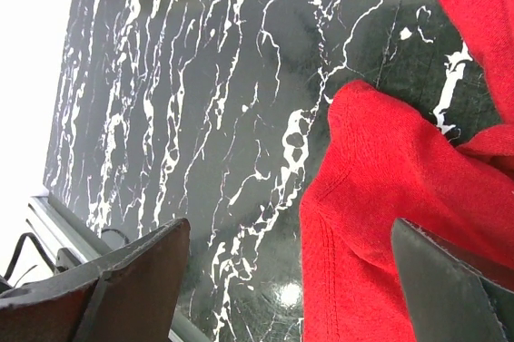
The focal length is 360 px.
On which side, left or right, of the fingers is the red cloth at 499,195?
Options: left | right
right

